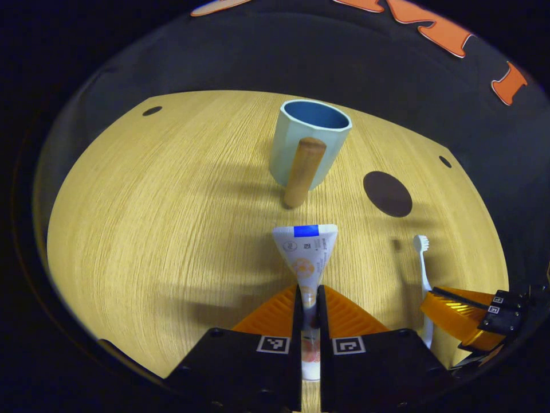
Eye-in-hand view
Prompt: Say the depth of the point at column 274, row 276.
Response: 169 mm

Prompt: camera to the point at column 211, row 213 longer than camera to the point at column 356, row 321?
Response: yes

Prompt: Quick sanity check: the point at column 340, row 322 more than 200 mm out from the camera?
Response: no

Prompt: Tell me which of the point at column 220, row 149 and the point at column 197, row 185 is more distant from the lens.
Response: the point at column 220, row 149

Prompt: camera to the point at column 339, row 202 distance pls
Response: 224 mm

